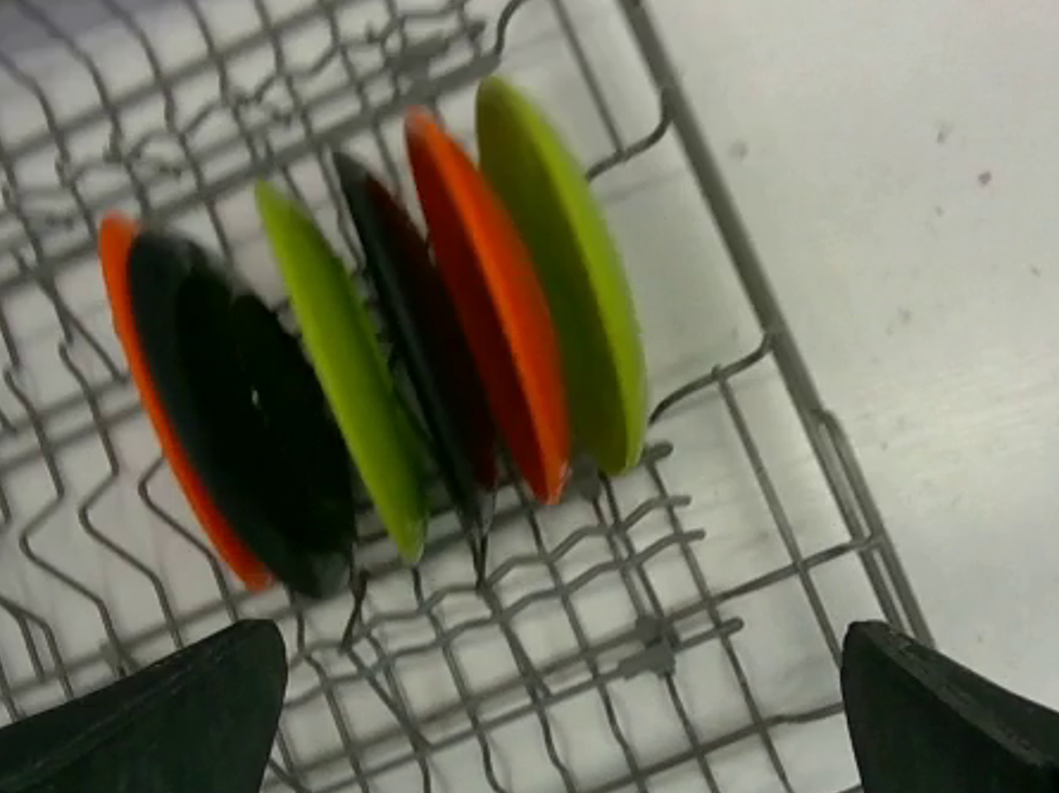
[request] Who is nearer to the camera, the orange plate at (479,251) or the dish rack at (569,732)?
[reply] orange plate
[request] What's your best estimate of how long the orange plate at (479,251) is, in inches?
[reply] 4.8
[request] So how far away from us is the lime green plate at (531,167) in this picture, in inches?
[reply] 11.4
